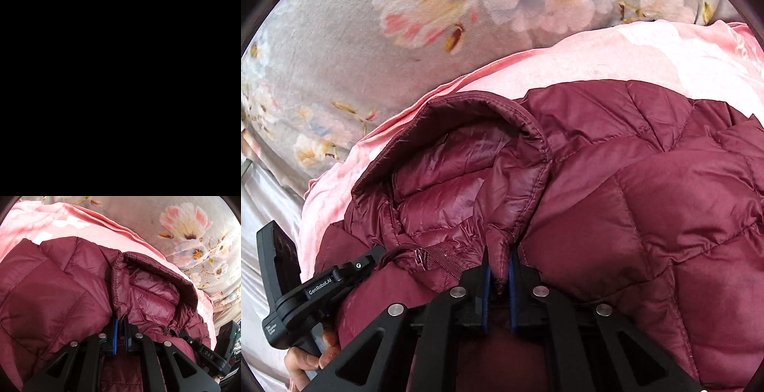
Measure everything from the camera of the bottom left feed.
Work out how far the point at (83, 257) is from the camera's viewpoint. It's about 11.1 cm away.
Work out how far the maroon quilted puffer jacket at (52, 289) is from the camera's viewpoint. It's about 7.1 cm away.
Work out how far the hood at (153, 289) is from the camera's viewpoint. It's about 16.5 cm away.
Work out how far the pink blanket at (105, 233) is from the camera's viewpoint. It's about 21.7 cm away.
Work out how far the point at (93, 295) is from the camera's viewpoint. It's about 10.2 cm away.
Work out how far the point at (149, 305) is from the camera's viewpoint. It's about 15.1 cm away.
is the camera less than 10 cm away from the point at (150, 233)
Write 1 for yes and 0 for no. 0
